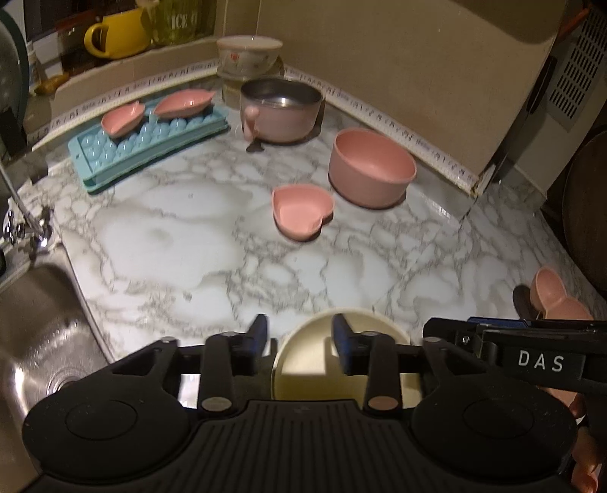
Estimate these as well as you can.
* **the pink bowl at pixel (382, 167) width:** 98 mm
* **measured distance the pink mouse-eared plate at pixel (302, 208) to the blue ice-cube tray at pixel (102, 160):** 281 mm
